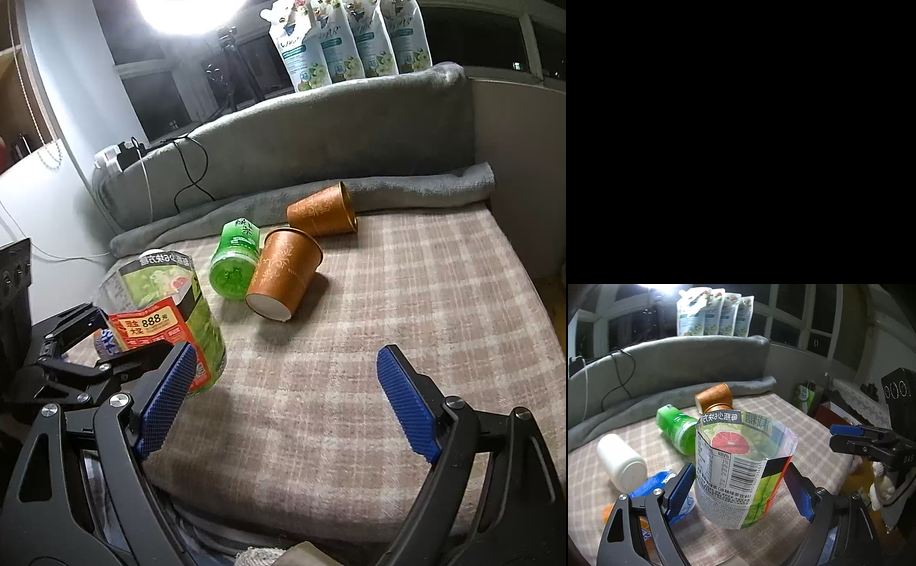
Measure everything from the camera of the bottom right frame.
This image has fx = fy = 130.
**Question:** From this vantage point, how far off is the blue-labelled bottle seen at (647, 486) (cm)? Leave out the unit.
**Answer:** 11.6

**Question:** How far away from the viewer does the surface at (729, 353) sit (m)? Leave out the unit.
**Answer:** 0.385

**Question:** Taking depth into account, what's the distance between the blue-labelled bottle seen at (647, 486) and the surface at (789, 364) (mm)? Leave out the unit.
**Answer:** 680

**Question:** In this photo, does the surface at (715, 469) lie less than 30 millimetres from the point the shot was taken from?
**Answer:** Nope.

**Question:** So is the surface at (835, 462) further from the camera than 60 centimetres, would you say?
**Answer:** Nope.

